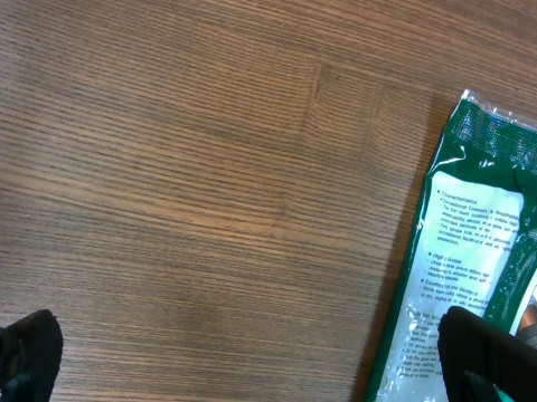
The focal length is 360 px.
range to the packet located at x=516, y=176 from gripper tips:
19.3 cm.
